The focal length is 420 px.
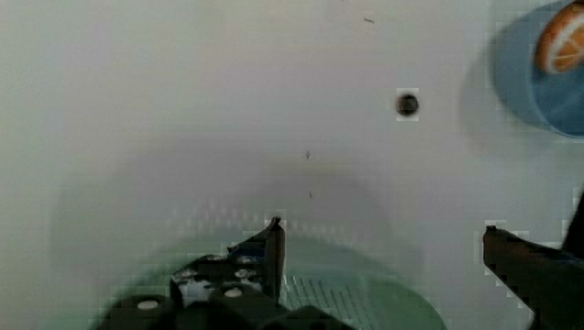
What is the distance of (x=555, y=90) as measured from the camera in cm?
32.5

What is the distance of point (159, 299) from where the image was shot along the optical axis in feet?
0.318

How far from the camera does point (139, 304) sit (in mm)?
96

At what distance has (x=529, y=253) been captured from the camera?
14.0 cm

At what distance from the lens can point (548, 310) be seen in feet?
0.421

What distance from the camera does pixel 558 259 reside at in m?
0.129

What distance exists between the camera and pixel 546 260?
131 millimetres

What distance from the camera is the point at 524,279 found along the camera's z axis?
142 mm

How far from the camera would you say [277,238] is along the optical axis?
145 mm
